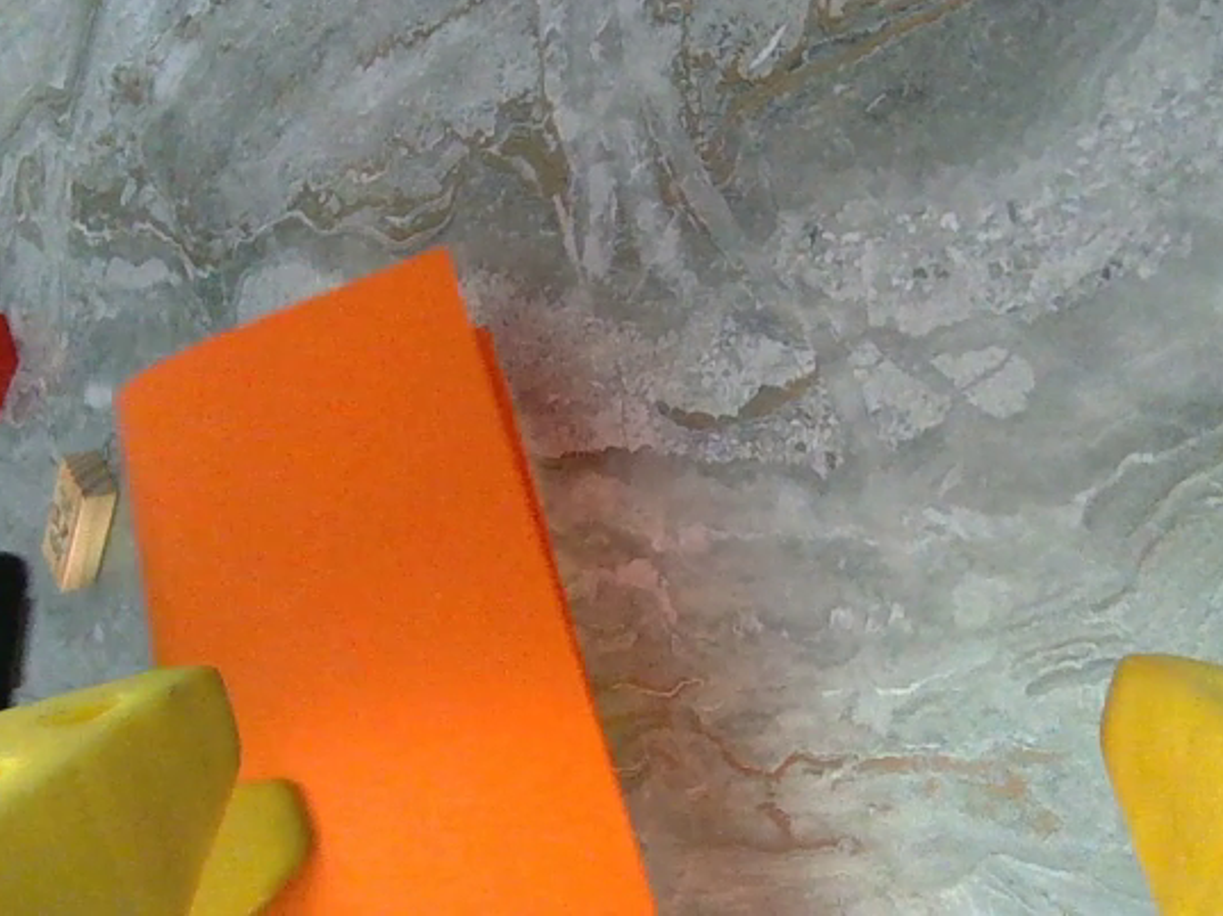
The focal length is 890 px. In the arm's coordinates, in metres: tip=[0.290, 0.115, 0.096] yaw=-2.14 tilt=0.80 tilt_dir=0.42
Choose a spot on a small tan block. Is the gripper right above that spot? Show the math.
Small tan block: pixel (83, 504)
Spot straight below the gripper: (970, 556)
Error right in the image ≈ -0.376 m
Error up in the image ≈ -0.027 m (measured parallel to the ground, though from here the point appears above the landing spot)
Image right, in the arm's axes = (cos(yaw), sin(yaw)) = (cos(-2.14), sin(-2.14)) = (-0.539, -0.842)
Image up, in the arm's axes = (-sin(yaw), cos(yaw)) = (0.842, -0.539)
Move = error right · image right + error up · image up = -0.376 · (-0.539, -0.842) + (-0.027) · (0.842, -0.539) = (0.180, 0.331) m
Target = tip + move = (0.290, 0.115) + (0.180, 0.331) = (0.470, 0.446) m
Distance to move = √(0.180² + 0.331²) = 0.377 m
Lined up (within 0.02 m)? 0.377 ≥ 0.02, so no
